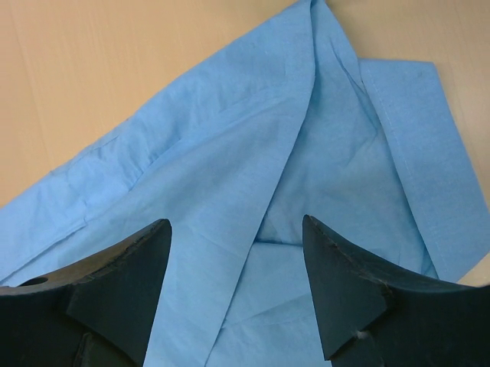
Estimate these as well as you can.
How far in the gripper's pointing direction does the blue cloth near <286, 128> lie beyond the fingertips?
Options: 0.270 m | 0.103 m | 0.063 m | 0.166 m
Answer: 0.103 m
Does the hand's line of travel pass the blue cloth near <286, 128> at a distance of 0.02 m or less?
Options: Yes | No
Answer: No
